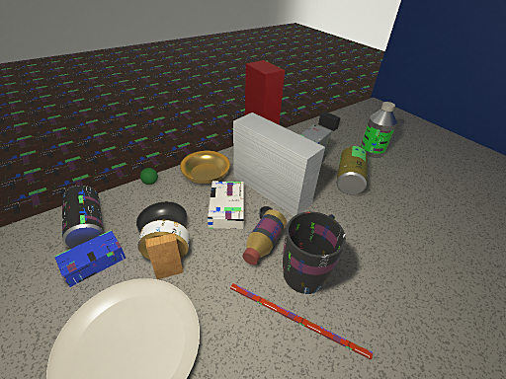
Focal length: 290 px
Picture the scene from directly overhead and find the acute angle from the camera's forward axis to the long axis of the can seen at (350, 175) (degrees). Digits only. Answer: 16
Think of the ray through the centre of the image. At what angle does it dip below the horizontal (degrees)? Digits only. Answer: 41
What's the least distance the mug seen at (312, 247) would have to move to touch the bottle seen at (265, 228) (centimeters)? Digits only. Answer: 2.8
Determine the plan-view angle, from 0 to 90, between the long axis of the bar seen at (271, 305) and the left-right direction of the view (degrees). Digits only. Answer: 27
